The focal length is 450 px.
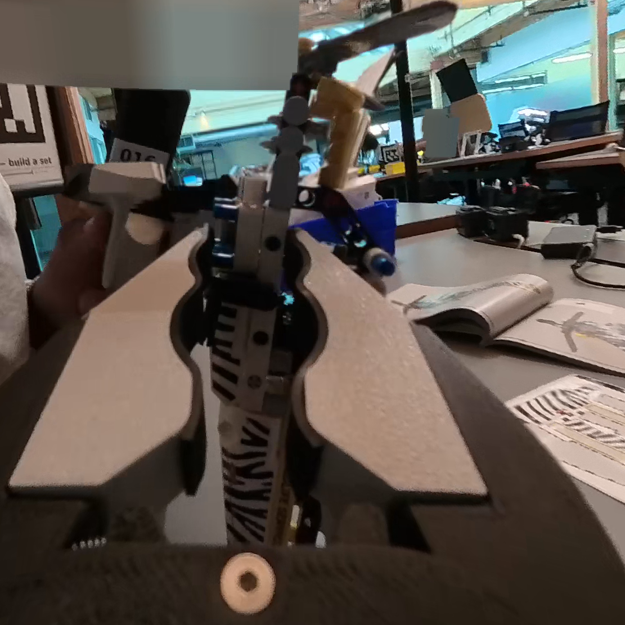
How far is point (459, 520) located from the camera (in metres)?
0.066

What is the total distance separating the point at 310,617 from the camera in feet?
0.168

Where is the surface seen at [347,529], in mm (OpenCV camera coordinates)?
(4, 27, 62)

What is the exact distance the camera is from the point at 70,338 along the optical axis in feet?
0.274

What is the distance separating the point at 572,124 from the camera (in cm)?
309.9

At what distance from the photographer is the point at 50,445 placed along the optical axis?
0.066 metres

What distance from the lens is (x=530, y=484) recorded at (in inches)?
2.83

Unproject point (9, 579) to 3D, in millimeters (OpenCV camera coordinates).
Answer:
(-36, 31, 52)

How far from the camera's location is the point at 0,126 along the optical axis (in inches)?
24.46

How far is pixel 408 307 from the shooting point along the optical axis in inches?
21.26

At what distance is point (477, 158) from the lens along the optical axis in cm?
274.3
